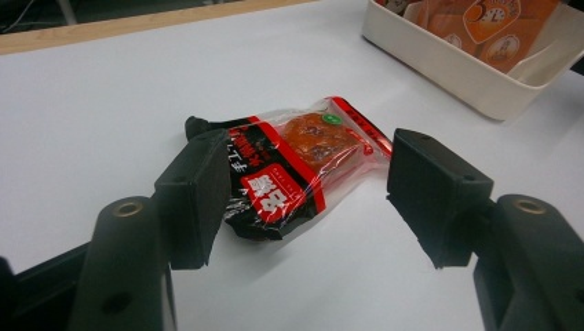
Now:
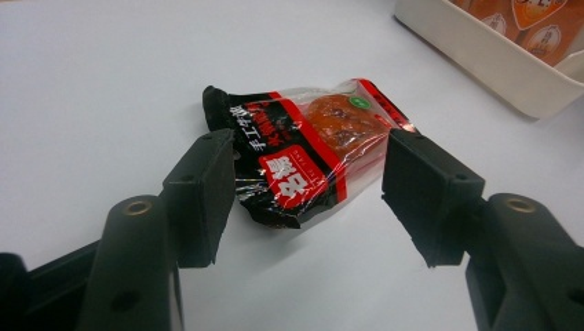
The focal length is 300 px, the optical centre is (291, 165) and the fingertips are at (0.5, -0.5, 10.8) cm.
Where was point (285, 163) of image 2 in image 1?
[266, 181]
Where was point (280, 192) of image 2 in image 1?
[262, 208]
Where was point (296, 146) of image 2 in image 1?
[275, 165]
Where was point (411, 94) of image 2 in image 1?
[382, 105]
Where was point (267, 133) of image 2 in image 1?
[248, 154]
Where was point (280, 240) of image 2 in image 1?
[264, 253]
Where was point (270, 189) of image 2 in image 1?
[253, 206]
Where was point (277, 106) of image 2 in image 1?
[256, 129]
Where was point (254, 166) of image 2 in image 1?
[236, 186]
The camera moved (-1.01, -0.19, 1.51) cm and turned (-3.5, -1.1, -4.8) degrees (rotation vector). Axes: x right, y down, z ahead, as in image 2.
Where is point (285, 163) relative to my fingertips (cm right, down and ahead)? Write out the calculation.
Same point in image 1: (266, 181)
Lens distortion: small
Corrected for the turn = (266, 181) rotated by (3.5, 1.1, 4.8) degrees = (271, 161)
Disparity in x = 271 − 285 = -14 px
Pixels from centre = 271 − 291 = -20 px
Depth = (focal length × move right − pixels from centre × move ahead) ÷ disparity = (300 × (-1.01) − (-20) × 1.51) ÷ (-14) = (-303 − (-30.2)) ÷ (-14) = -272.8 ÷ (-14) = 19.5 cm
Right of the camera = (x − centre x) × depth ÷ focal length = (285 − 291) × 19.5 ÷ 300 = -0.4 cm
Down from the camera = (y − centre y) × depth ÷ focal length = (163 − 165) × 19.5 ÷ 300 = -0.1 cm
From the fingertips = (right, down, depth) − fingertips = (-0.4, -0.1, 19.5) − (0.5, -0.5, 10.8) = (-0.9, 0.4, 8.7) cm
Is that point where the fingertips would close? no
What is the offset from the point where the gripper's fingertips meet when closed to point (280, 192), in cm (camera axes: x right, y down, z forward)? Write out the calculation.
Same point in image 1: (262, 208)
Lens distortion: small
Corrected for the turn = (262, 208) rotated by (3.5, 1.1, 4.8) degrees = (265, 187)
Disparity in x = 265 − 280 = -15 px
Pixels from centre = 265 − 291 = -26 px
Depth = (focal length × move right − pixels from centre × move ahead) ÷ disparity = (300 × (-1.01) − (-26) × 1.51) ÷ (-15) = (-303 − (-39.26)) ÷ (-15) = -263.74 ÷ (-15) = 17.6 cm
Right of the camera = (x − centre x) × depth ÷ focal length = (280 − 291) × 17.6 ÷ 300 = -0.6 cm
Down from the camera = (y − centre y) × depth ÷ focal length = (192 − 165) × 17.6 ÷ 300 = 1.6 cm
From the fingertips = (right, down, depth) − fingertips = (-0.6, 1.6, 17.6) − (0.5, -0.5, 10.8) = (-1.1, 2.1, 6.8) cm
Is that point where the fingertips would close? no
